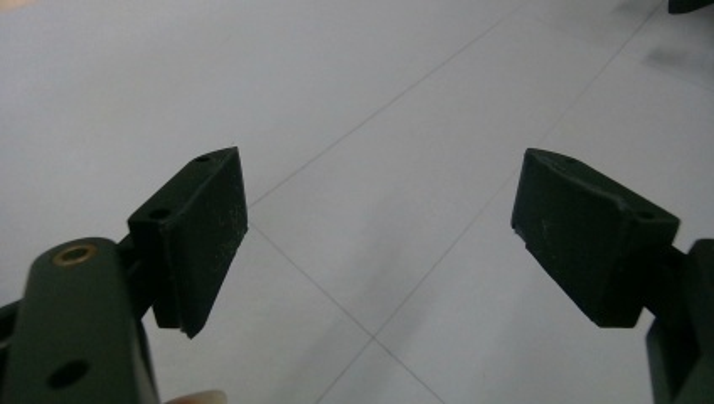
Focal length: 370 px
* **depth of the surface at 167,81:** 10.0 inches
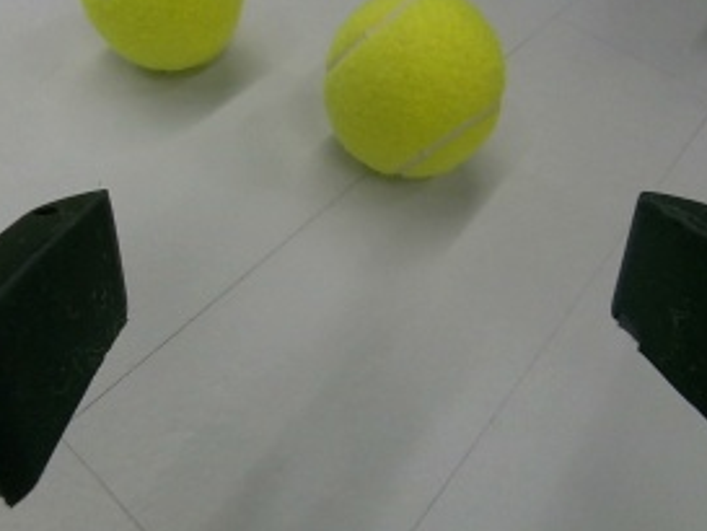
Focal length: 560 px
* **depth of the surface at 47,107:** 9.1 inches
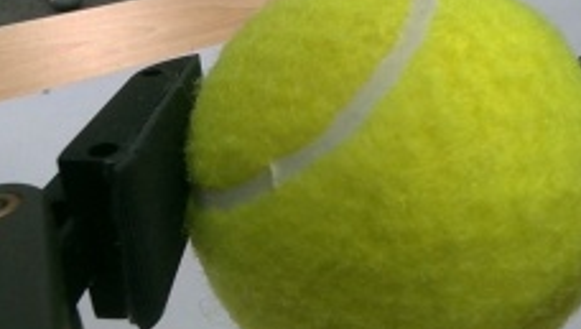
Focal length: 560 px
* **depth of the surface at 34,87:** 15.1 inches
